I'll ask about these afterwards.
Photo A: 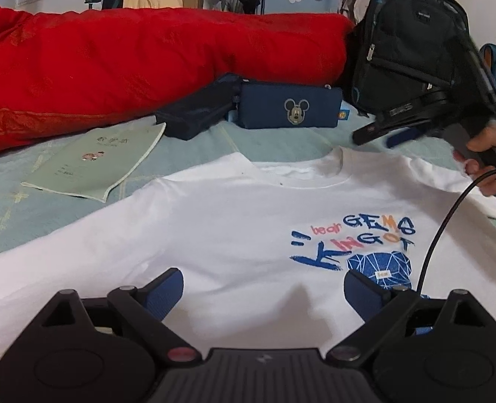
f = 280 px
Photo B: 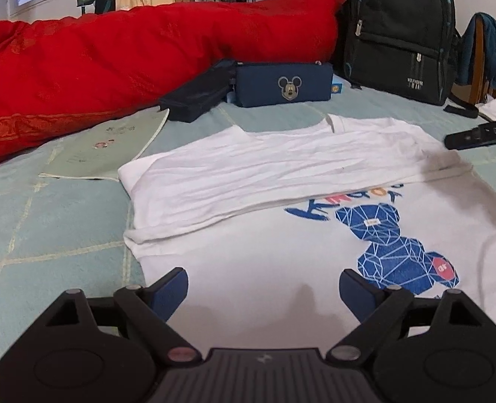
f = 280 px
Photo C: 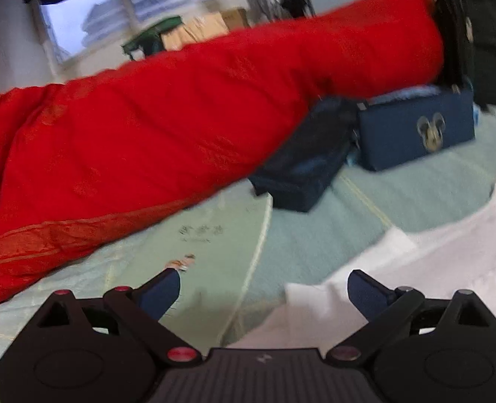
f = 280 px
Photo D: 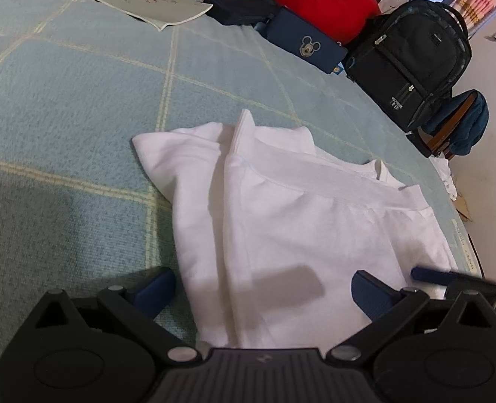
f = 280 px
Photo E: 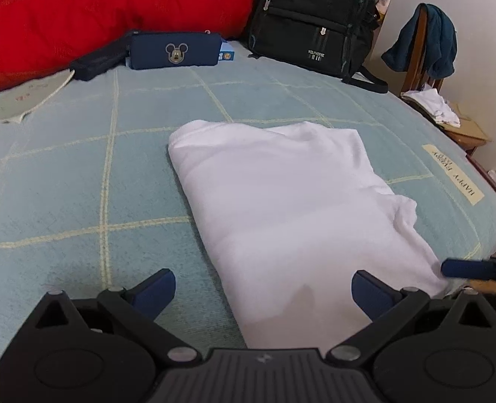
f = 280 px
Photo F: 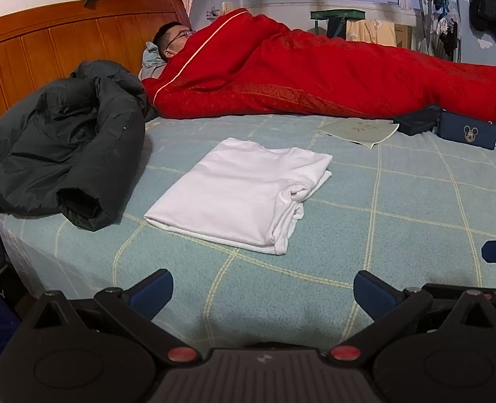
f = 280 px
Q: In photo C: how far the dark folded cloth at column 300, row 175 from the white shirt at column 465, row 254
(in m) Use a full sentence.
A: The dark folded cloth at column 300, row 175 and the white shirt at column 465, row 254 are 0.194 m apart.
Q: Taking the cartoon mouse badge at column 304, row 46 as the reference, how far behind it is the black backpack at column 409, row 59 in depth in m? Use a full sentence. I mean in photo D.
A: The depth of the black backpack at column 409, row 59 minus the depth of the cartoon mouse badge at column 304, row 46 comes out to 0.118 m.
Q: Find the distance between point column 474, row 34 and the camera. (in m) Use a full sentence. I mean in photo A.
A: Point column 474, row 34 appears at a camera distance of 1.075 m.
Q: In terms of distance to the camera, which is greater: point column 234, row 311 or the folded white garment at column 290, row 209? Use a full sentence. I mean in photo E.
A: Comparing point column 234, row 311 with the folded white garment at column 290, row 209, the object at greater depth is the folded white garment at column 290, row 209.
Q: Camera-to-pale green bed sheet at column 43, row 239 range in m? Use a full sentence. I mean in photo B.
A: The distance between the lens and the pale green bed sheet at column 43, row 239 is 0.237 m.
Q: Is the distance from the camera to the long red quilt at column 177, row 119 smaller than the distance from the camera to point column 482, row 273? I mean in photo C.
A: no
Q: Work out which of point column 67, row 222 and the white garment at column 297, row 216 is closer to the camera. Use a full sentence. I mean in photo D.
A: Between point column 67, row 222 and the white garment at column 297, row 216, the lens is nearest to point column 67, row 222.
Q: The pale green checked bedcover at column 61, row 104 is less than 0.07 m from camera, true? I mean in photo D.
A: no
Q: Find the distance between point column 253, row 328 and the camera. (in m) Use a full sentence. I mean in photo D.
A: The distance between the camera and point column 253, row 328 comes out to 0.127 m.
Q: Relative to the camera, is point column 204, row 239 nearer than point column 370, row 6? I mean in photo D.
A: yes
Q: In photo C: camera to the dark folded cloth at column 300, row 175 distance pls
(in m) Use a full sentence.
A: The distance between the lens and the dark folded cloth at column 300, row 175 is 0.311 m.
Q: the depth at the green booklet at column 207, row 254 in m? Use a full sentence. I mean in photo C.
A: The green booklet at column 207, row 254 sits 0.292 m from the camera.
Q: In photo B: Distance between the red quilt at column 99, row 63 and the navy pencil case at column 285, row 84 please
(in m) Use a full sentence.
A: The real-world distance between the red quilt at column 99, row 63 and the navy pencil case at column 285, row 84 is approximately 0.379 m.
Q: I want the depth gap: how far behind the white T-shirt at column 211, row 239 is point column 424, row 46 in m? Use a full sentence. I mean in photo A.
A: Seen from the camera, point column 424, row 46 lies further off than the white T-shirt at column 211, row 239 by about 0.265 m.
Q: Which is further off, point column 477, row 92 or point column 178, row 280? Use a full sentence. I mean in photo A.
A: Comparing point column 178, row 280 and point column 477, row 92, the more distant object is point column 477, row 92.
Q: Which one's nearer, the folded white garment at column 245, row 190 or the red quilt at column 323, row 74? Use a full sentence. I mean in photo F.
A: Of the folded white garment at column 245, row 190 and the red quilt at column 323, row 74, nearest the camera position is the folded white garment.
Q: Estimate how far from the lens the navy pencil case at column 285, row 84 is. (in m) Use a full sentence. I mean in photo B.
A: The navy pencil case at column 285, row 84 appears at a camera distance of 0.484 m.
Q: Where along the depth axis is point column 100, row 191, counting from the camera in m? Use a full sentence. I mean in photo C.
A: Looking through the camera, point column 100, row 191 is about 0.342 m away.
